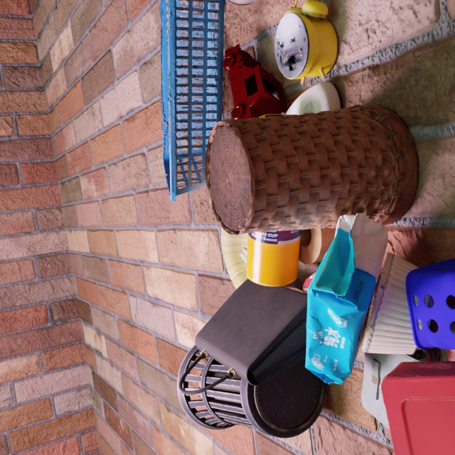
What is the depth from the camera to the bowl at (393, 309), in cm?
64.5
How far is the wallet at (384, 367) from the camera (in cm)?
71.6
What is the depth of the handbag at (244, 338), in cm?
81.4
